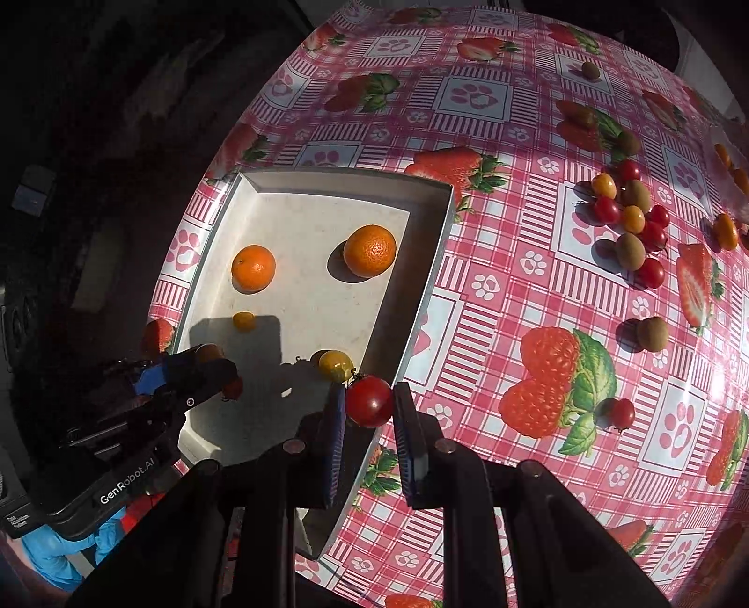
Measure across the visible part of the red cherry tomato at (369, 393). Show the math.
Real size ≈ 2.1 cm
Opposite edges: (369, 375), (369, 427)
Size in pixels = 427 − 375 = 52 px
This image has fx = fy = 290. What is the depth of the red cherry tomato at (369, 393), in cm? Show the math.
Distance from the camera = focal length × real size ÷ size in pixels = 290 × 2.1 ÷ 52 = 11.7 cm
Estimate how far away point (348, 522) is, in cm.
19.3
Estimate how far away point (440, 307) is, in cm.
19.9
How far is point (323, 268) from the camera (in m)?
0.231
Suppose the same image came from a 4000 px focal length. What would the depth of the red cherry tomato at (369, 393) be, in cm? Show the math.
Distance from the camera = focal length × real size ÷ size in pixels = 4000 × 2.1 ÷ 52 = 161.5 cm
